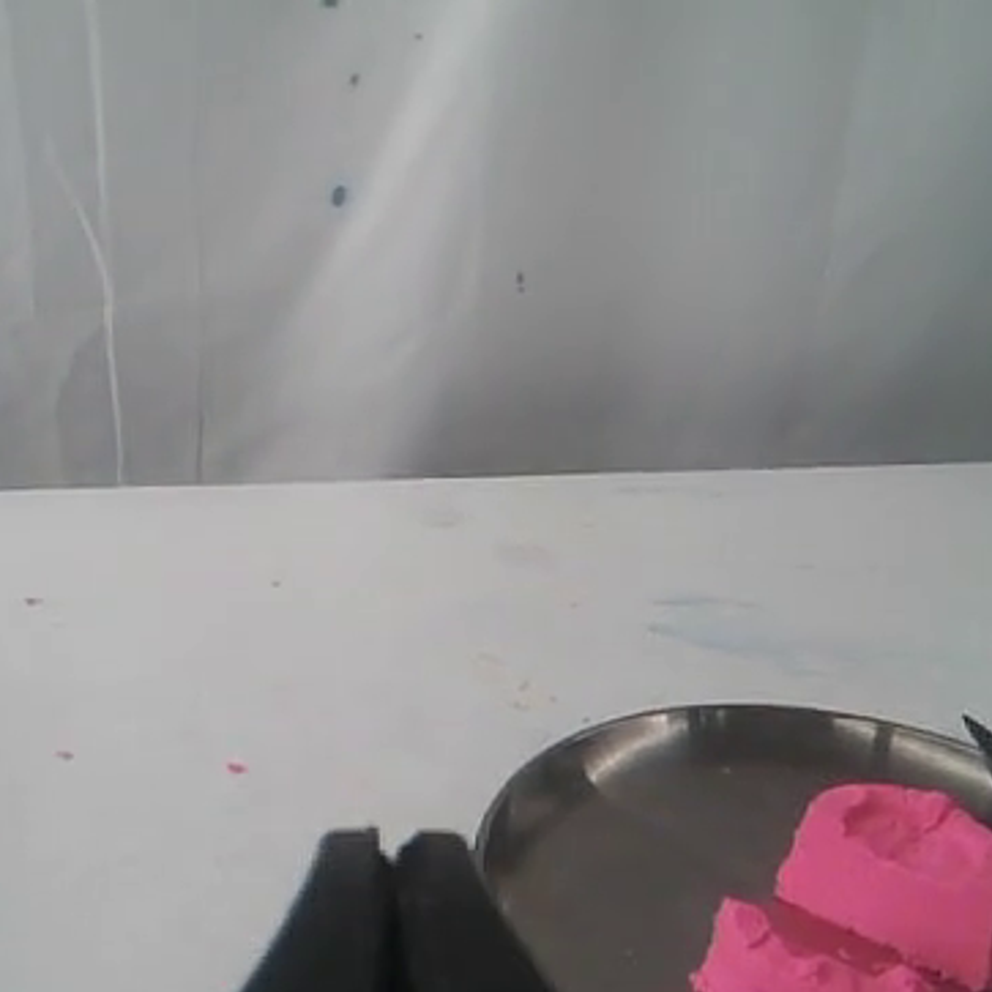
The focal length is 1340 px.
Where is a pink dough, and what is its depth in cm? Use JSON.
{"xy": [886, 862], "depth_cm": 41.6}
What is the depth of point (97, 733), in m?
0.499
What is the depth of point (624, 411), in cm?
84.3
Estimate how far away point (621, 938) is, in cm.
41.3
